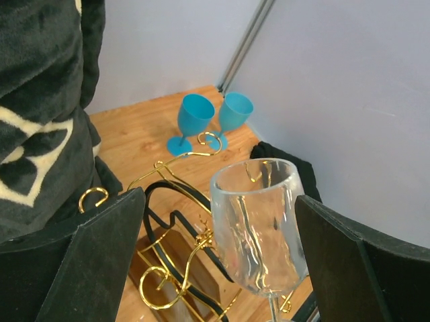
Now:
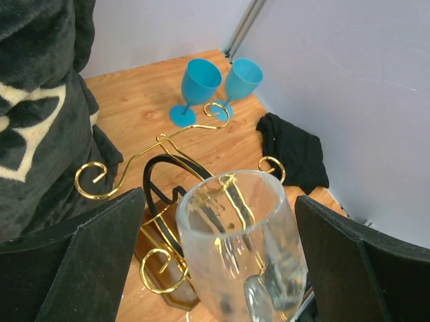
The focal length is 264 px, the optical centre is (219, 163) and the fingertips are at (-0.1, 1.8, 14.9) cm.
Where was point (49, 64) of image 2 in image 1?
[61, 101]
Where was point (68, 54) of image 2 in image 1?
[76, 92]
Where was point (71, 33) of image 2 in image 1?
[80, 75]
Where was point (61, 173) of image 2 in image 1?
[66, 199]
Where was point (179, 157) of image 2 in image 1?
[176, 183]
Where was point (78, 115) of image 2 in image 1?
[83, 146]
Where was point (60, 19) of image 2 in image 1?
[71, 64]
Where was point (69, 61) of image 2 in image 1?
[77, 99]
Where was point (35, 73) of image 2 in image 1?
[49, 109]
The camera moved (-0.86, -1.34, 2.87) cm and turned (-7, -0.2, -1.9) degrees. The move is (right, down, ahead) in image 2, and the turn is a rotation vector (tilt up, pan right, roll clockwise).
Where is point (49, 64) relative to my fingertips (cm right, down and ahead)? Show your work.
In image 1: (61, 101)
Lens distortion: small
Without the rotation = (61, 101) rotated by (7, 0.2, 1.9) degrees = (59, 60)
Shift in x = 59 − 49 = 10 px
Pixels from centre = 59 − 219 = -160 px
Depth = (focal length × move right − pixels from centre × move ahead) ÷ shift = (264 × (-0.86) − (-160) × 2.87) ÷ 10 = (-227.04 − (-459.2)) ÷ 10 = 232.16 ÷ 10 = 23.2 cm
Right of the camera ≈ -15.2 cm
Down from the camera ≈ -8.9 cm
Offset = (right, down, depth) − fingertips = (-15.2, -8.9, 23.2) − (-0.1, 1.8, 14.9) = (-15.1, -10.7, 8.3) cm
Would closing now pinch that exact spot? no
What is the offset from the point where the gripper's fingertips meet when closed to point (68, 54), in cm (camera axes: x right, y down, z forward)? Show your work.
In image 1: (76, 92)
Lens distortion: small
Without the rotation = (76, 92) rotated by (7, 0.2, 1.9) degrees = (74, 51)
Shift in x = 74 − 68 = 6 px, too small to triangulate
Estimated depth ≈ 27.3 cm
Right of the camera ≈ -15.8 cm
Down from the camera ≈ -11.5 cm
Offset = (right, down, depth) − fingertips = (-15.8, -11.5, 27.3) − (-0.1, 1.8, 14.9) = (-15.7, -13.3, 12.4) cm
Would closing now pinch that exact spot? no
